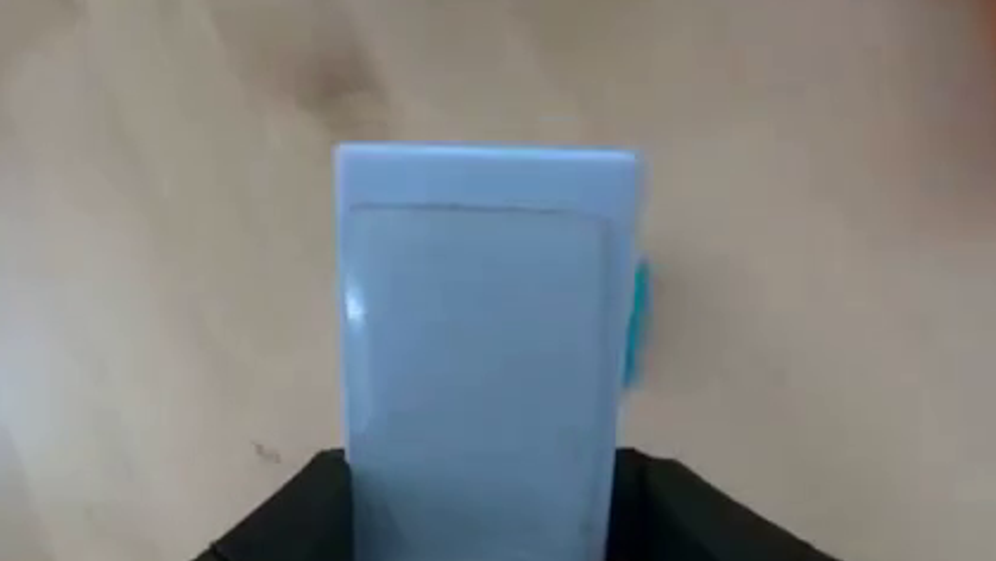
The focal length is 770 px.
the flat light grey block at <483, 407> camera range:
90 mm
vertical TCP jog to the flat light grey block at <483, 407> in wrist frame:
Up 18 mm
